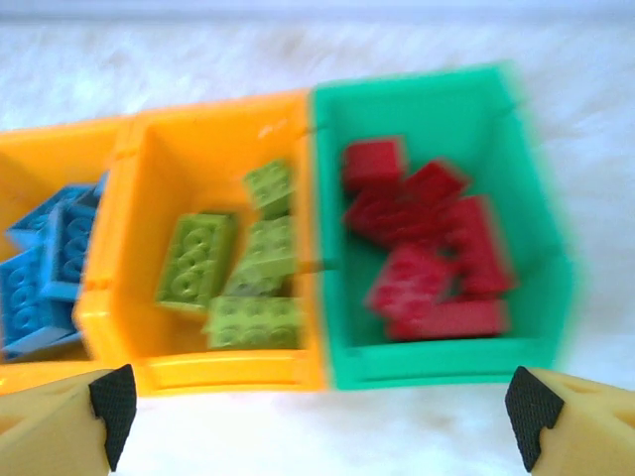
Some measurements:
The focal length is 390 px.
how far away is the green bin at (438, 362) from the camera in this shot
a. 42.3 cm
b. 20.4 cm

b. 20.4 cm

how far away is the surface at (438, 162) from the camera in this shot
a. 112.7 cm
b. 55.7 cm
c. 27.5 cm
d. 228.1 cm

c. 27.5 cm

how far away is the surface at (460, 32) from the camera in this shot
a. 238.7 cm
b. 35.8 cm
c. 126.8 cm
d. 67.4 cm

b. 35.8 cm

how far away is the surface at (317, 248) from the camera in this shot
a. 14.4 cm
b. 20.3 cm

b. 20.3 cm

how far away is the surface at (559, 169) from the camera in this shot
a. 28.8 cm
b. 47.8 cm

a. 28.8 cm

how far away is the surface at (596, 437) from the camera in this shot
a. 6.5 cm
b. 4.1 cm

a. 6.5 cm

